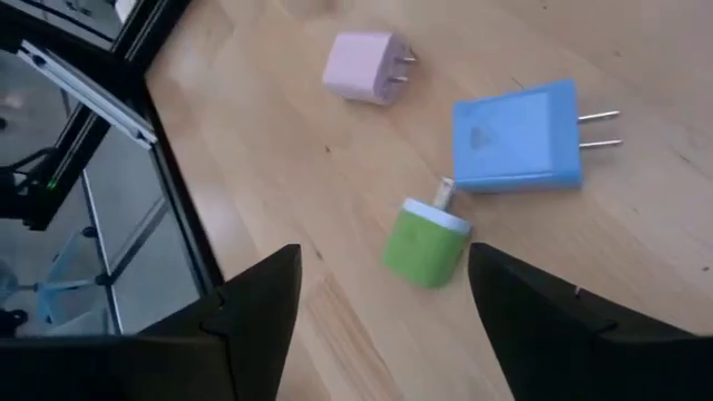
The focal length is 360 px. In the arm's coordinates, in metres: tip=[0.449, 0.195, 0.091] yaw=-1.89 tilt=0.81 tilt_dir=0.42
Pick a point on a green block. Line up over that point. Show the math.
Green block: at (427, 241)
Spot straight below the gripper: (486, 266)
Error right in the picture ≈ -0.020 m
Error up in the picture ≈ 0.012 m
Picture right, in the arm's axes = (cos(yaw), sin(yaw)) = (cos(-1.89), sin(-1.89)) = (-0.314, -0.949)
Picture up, in the arm's axes = (-sin(yaw), cos(yaw)) = (0.949, -0.314)
Move = error right × picture right + error up × picture up = -0.020 × (-0.314, -0.949) + 0.012 × (0.949, -0.314) = (0.018, 0.015) m
Target = tip + move = (0.449, 0.195) + (0.018, 0.015) = (0.467, 0.210) m
Length of the move = √(0.018² + 0.015²) = 0.023 m
Lined up to begin with (within 0.02 m)? 0.023 ≥ 0.02, so no
